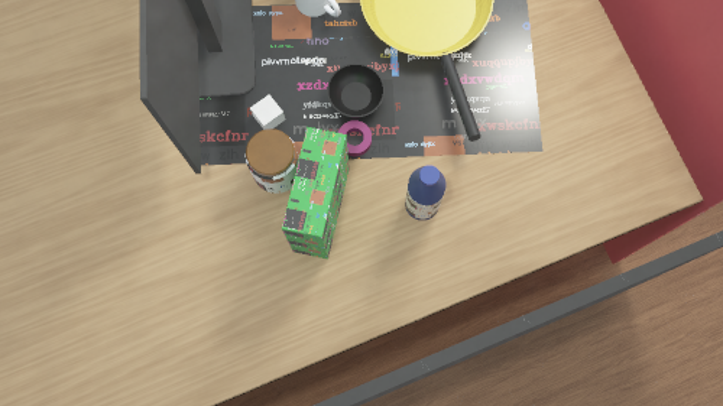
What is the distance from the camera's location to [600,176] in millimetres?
1459

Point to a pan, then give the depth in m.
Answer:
(430, 3), 1.533 m

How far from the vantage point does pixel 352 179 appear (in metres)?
1.462

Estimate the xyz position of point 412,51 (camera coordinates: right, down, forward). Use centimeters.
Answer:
(9.1, -27.1, 149.5)

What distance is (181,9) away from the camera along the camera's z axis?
1285 mm

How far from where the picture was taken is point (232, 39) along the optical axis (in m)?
1.513

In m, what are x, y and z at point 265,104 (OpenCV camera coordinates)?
(-0.164, -0.169, 1.452)

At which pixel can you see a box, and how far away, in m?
(317, 192), 1.256 m

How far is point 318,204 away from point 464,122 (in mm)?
318

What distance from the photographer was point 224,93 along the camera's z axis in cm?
149.0

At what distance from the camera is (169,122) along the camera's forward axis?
1.145 metres

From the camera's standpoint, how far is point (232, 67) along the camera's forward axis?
1.501 meters

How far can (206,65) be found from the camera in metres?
1.502
